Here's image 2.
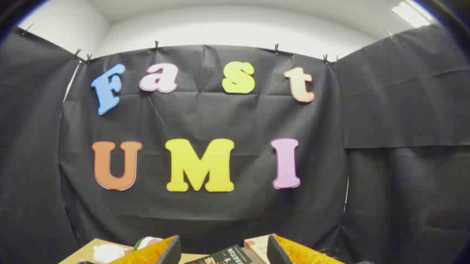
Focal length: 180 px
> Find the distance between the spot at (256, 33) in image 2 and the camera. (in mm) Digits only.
1239
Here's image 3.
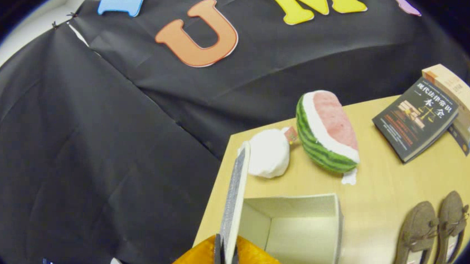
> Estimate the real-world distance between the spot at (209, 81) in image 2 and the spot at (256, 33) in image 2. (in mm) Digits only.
686
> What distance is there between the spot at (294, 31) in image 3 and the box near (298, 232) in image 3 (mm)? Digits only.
720
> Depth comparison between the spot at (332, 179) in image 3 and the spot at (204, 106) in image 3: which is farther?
spot at (204, 106) in image 3
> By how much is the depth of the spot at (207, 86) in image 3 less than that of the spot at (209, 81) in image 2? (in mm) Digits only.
250
